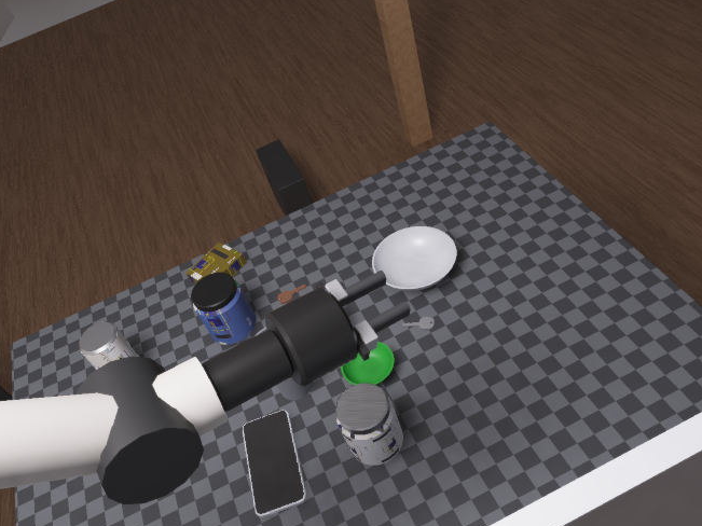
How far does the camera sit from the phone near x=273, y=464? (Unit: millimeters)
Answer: 980
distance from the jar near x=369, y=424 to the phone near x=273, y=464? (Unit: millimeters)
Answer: 184
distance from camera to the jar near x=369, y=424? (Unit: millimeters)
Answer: 885
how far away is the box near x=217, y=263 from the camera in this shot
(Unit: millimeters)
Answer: 1272
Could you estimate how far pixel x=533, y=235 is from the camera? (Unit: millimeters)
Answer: 1171
